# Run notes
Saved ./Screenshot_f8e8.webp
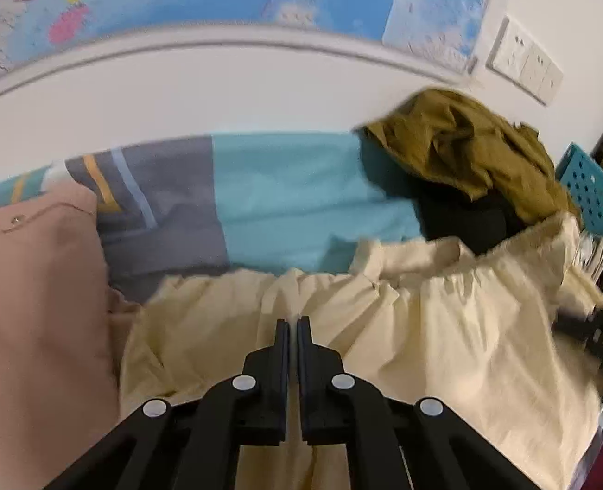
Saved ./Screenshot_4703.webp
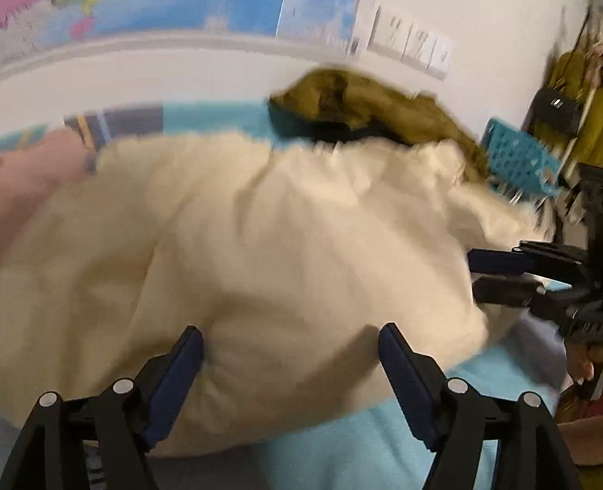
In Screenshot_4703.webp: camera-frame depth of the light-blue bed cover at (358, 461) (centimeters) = 12
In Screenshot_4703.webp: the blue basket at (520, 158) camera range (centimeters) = 66
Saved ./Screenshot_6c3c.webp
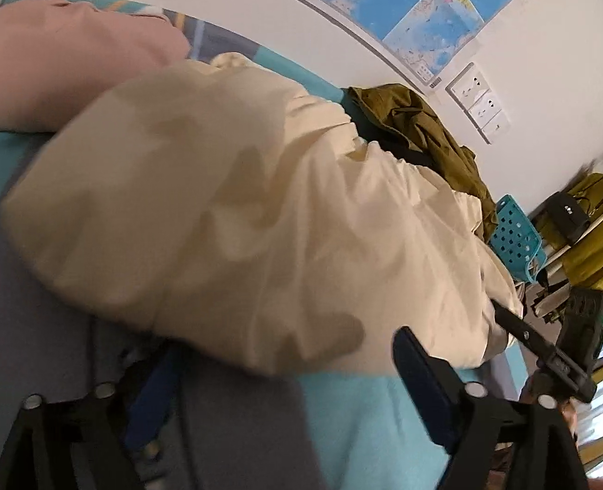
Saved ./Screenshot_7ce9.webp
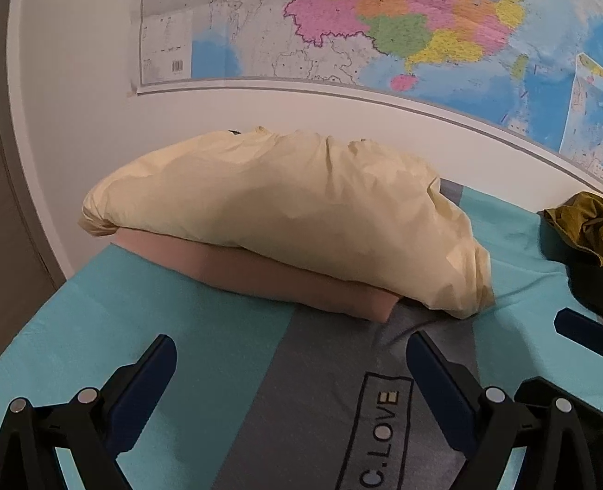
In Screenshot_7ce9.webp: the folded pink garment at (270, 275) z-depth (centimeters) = 23
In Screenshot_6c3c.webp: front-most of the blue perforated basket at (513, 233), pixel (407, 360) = pixel (407, 360)
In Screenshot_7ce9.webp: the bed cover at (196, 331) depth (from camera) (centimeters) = 20
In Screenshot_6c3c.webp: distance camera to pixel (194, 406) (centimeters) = 10
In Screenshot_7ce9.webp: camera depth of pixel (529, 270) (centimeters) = 31
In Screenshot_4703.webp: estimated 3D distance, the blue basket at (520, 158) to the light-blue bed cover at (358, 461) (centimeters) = 93
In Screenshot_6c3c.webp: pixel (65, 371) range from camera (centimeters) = 7
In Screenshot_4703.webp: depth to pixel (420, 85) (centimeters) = 52
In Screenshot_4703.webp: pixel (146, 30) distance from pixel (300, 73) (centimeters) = 25
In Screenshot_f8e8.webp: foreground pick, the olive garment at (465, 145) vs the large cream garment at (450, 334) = large cream garment
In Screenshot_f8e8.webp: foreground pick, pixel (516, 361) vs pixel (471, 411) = pixel (471, 411)
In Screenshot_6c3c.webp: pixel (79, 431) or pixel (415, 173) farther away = pixel (415, 173)
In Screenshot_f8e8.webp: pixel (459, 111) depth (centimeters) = 25
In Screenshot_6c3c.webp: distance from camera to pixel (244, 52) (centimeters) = 33
